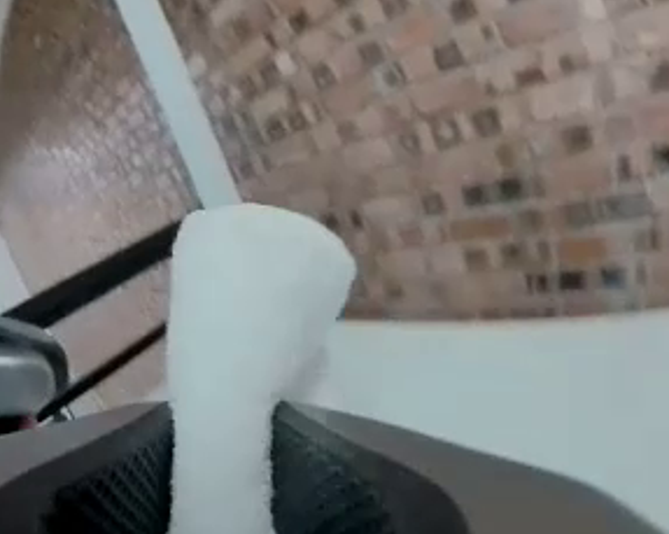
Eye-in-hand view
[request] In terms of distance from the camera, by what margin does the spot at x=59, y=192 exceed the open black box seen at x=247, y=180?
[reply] I can't find the open black box in this picture.
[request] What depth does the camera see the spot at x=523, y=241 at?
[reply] 66.7 cm
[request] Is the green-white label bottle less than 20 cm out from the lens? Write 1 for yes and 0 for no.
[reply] I can't find the green-white label bottle in this picture.
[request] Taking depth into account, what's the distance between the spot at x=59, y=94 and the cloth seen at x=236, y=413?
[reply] 198.4 cm
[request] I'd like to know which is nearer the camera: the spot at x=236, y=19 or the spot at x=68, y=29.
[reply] the spot at x=236, y=19
